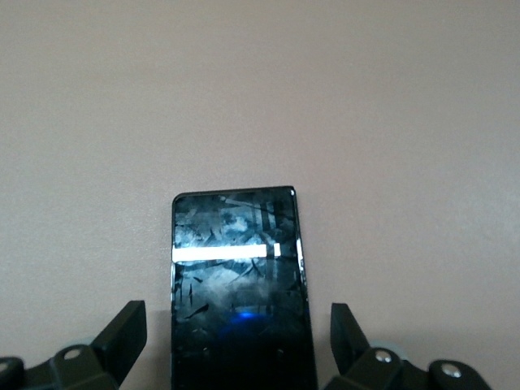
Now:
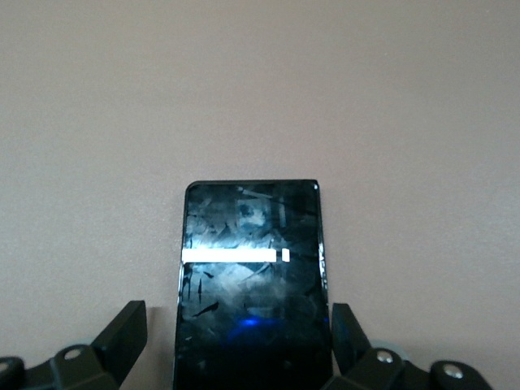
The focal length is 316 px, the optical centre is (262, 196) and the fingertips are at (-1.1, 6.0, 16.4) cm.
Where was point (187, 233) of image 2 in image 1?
[176, 242]
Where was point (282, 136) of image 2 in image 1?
[257, 146]
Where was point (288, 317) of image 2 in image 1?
[272, 313]
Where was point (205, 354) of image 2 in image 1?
[198, 352]
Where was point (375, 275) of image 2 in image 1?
[347, 271]
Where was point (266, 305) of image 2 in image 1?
[251, 303]
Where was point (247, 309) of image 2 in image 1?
[234, 308]
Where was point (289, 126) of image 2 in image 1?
[264, 136]
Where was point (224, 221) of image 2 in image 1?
[210, 229]
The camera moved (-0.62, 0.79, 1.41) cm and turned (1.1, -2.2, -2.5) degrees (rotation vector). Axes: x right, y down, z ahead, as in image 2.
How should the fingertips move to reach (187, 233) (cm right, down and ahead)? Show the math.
In image 1: (176, 242)
Lens distortion: small
Without the rotation = (176, 242) rotated by (-1.1, 2.2, 2.5) degrees = (187, 244)
Shift in y = 244 − 233 = 11 px
Pixels from centre = 244 − 196 = 48 px
Depth = (focal length × move down − pixels from centre × move ahead) / shift = (316 × 0.79 − 48 × 1.41) / 11 = (249.64 − 67.68) / 11 = 181.96 / 11 = 16.5 cm
Right of the camera = (x − centre x) × depth / focal length = (187 − 262) × 16.5 / 316 = -3.9 cm
Down from the camera = (y − centre y) × depth / focal length = (233 − 196) × 16.5 / 316 = 1.9 cm
Offset = (right, down, depth) − fingertips = (-3.9, 1.9, 16.5) − (-1.1, 6.0, 16.4) = (-2.8, -4.1, 0.1) cm
Would closing now pinch that exact spot? no
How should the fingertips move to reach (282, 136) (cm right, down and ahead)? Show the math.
In image 1: (257, 146)
Lens distortion: small
Without the rotation = (257, 146) rotated by (-1.1, 2.2, 2.5) degrees = (271, 152)
Shift in y = 152 − 136 = 16 px
Pixels from centre = 152 − 196 = -44 px
Depth = (focal length × move down − pixels from centre × move ahead) / shift = (316 × 0.79 − (-44) × 1.41) / 16 = (249.64 − (-62.04)) / 16 = 311.68 / 16 = 19.5 cm
Right of the camera = (x − centre x) × depth / focal length = (282 − 262) × 19.5 / 316 = 1.2 cm
Down from the camera = (y − centre y) × depth / focal length = (136 − 196) × 19.5 / 316 = -3.7 cm
Offset = (right, down, depth) − fingertips = (1.2, -3.7, 19.5) − (-1.1, 6.0, 16.4) = (2.3, -9.7, 3.1) cm
Would closing now pinch that exact spot? no
